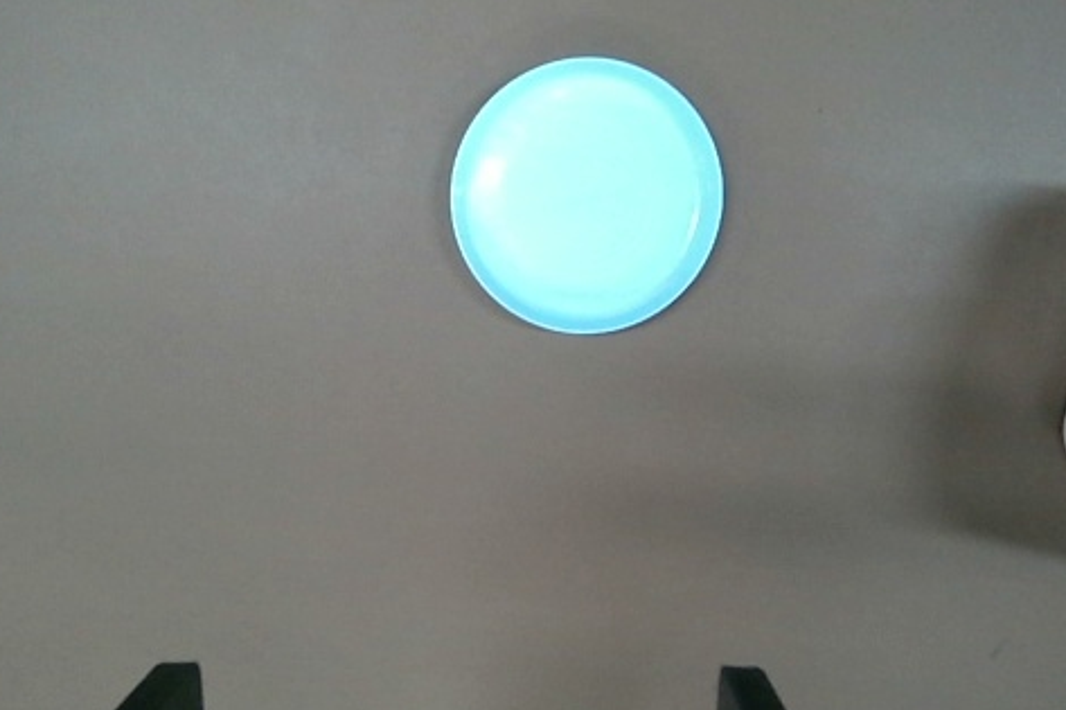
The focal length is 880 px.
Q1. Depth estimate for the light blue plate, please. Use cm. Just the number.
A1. 60.5

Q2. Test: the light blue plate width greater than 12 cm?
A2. yes

